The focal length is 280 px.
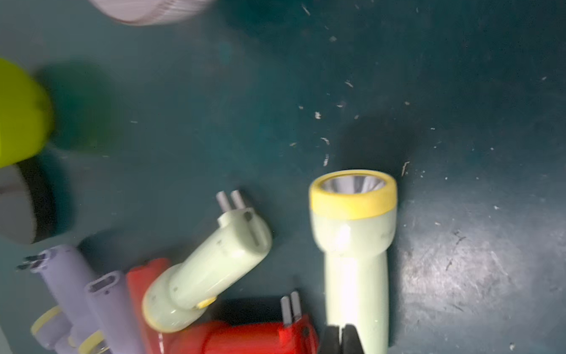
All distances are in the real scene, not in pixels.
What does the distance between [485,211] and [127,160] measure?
0.31m

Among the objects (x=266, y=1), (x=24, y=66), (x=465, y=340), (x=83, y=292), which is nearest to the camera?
(x=465, y=340)

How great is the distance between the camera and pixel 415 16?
0.14 m

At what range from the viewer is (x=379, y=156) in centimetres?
15.9

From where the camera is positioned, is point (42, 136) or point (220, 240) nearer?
point (220, 240)

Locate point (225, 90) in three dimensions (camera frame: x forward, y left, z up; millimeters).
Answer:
(219, 39, 59)

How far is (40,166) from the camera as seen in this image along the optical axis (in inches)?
15.88

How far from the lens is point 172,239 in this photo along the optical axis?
0.29 metres

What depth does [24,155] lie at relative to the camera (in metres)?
0.34

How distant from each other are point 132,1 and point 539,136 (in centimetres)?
22.0

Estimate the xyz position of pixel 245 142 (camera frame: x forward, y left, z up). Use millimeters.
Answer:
(216, 24, 24)

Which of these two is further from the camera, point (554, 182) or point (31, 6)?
point (31, 6)

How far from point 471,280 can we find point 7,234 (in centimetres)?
55.3

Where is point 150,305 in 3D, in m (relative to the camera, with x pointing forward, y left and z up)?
(0.245, 0.100, -0.094)

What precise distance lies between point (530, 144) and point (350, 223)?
0.09 meters

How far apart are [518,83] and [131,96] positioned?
11.58 inches

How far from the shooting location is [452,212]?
14.0 centimetres

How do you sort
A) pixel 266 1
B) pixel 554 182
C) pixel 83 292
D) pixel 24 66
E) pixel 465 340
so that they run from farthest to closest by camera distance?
pixel 24 66 → pixel 83 292 → pixel 266 1 → pixel 465 340 → pixel 554 182

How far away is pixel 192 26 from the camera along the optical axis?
225mm

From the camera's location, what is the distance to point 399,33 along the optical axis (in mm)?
141

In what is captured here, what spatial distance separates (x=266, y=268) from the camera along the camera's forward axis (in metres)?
0.23

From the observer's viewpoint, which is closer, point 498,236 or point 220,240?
point 498,236
